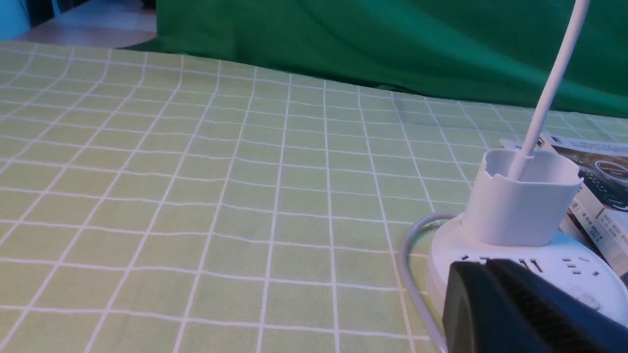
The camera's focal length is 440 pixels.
The depth of the surface at <506, 71> is 612 mm.
In this image, the depth of the surface at <120, 13> is roughly 833 mm.
The depth of the surface at <414, 171> is 460 mm.
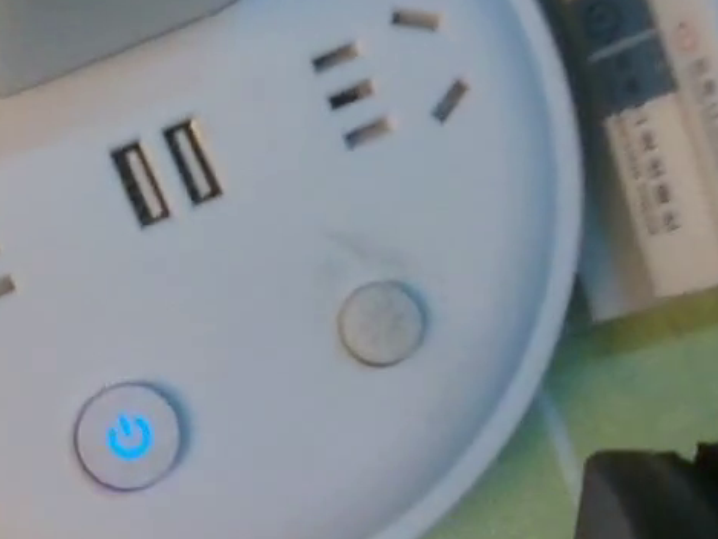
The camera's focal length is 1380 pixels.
The depth of the surface at <383, 265> is 218 mm.
In this image, the depth of the surface at <411, 328> is roughly 216 mm.
The depth of the surface at <115, 104> is 208 mm.
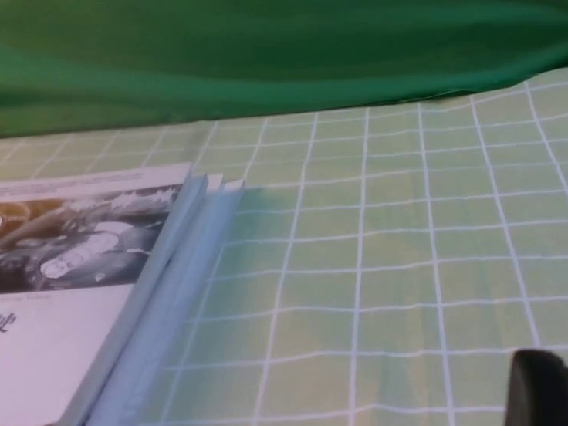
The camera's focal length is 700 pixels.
The depth of the surface at <543, 319> is 325 mm.
In this image, the depth of the surface at <278, 64> is roughly 602 mm.
The depth of the surface at <563, 160> is 446 mm.
